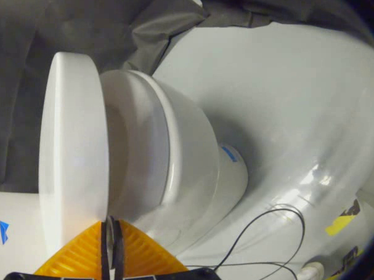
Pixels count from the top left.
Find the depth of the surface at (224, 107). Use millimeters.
I'd say 648 millimeters.
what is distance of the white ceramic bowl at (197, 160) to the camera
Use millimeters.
About 221 millimeters from the camera.
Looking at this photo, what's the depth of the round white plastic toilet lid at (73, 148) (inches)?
Its depth is about 4.4 inches.
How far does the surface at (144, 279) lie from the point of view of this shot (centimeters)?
Close to 6.5 centimeters.
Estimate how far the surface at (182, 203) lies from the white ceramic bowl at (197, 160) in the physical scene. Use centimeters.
My estimate is 5.7 centimeters.
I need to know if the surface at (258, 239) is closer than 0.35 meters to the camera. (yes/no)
No.
